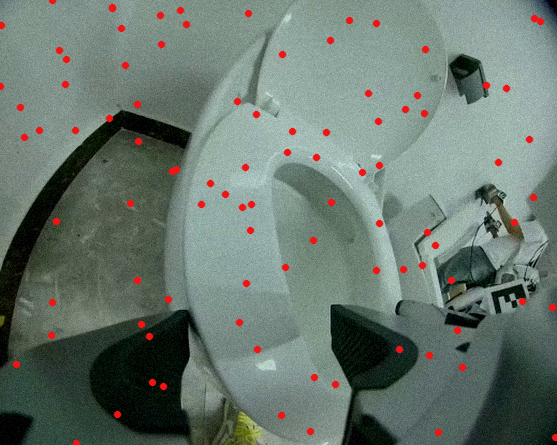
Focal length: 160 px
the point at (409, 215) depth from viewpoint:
0.83 metres.
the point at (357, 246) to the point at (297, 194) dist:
0.18 metres.
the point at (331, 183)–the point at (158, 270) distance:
0.50 metres.
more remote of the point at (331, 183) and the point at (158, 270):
The point at (158, 270).
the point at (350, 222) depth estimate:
0.36 metres.
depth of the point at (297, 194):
0.35 metres.
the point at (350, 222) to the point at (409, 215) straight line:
0.76 metres.
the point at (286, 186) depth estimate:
0.34 metres.
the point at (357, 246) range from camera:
0.35 metres.
